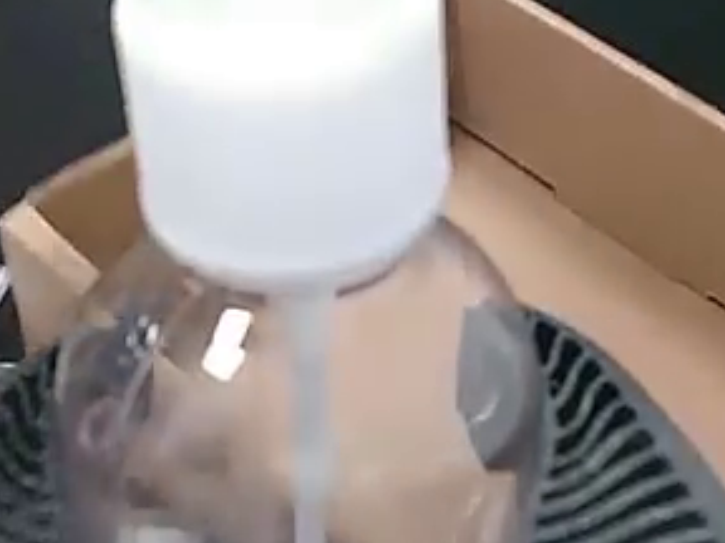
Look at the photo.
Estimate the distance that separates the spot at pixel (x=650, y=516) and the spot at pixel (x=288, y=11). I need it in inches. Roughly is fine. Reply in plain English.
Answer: Between the spot at pixel (x=650, y=516) and the spot at pixel (x=288, y=11), the distance is 2 inches.
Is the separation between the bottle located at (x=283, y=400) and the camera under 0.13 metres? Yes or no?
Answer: yes
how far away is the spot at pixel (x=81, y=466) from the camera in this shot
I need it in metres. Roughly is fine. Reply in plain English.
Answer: From the viewpoint of this photo, the spot at pixel (x=81, y=466) is 0.10 metres away.
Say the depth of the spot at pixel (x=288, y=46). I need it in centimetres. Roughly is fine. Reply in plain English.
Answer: The spot at pixel (x=288, y=46) has a depth from the camera of 8 centimetres.
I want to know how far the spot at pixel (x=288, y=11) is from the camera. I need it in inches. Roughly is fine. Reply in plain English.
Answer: From the lens, the spot at pixel (x=288, y=11) is about 3 inches away.
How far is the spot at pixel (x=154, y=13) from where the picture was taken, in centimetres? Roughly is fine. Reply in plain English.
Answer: Along the camera's viewing axis, the spot at pixel (x=154, y=13) is 8 centimetres out.
